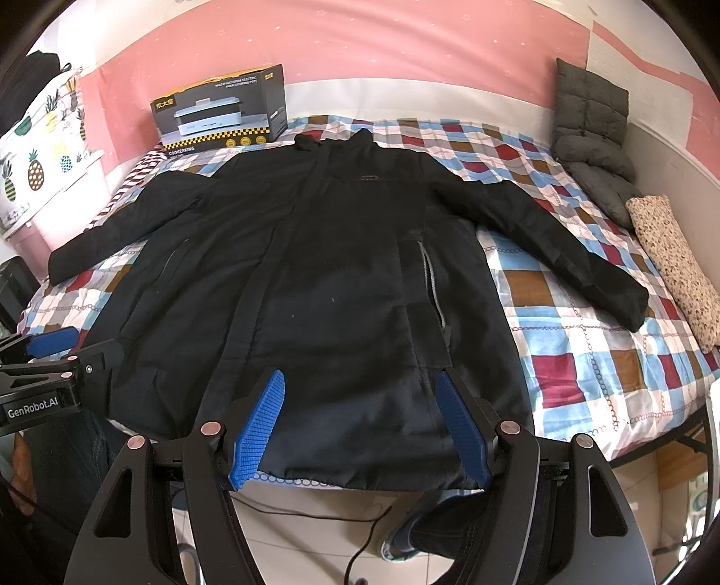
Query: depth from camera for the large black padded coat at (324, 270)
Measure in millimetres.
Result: About 294 millimetres from the camera.
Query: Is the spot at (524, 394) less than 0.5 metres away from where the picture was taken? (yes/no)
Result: yes
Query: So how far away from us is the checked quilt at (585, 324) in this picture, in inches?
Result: Its depth is about 11.5 inches.
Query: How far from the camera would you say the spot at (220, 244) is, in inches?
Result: Close to 13.4 inches.
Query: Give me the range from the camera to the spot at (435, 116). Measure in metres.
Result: Approximately 0.787 metres.
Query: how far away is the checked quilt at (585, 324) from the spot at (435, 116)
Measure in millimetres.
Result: About 845 millimetres.
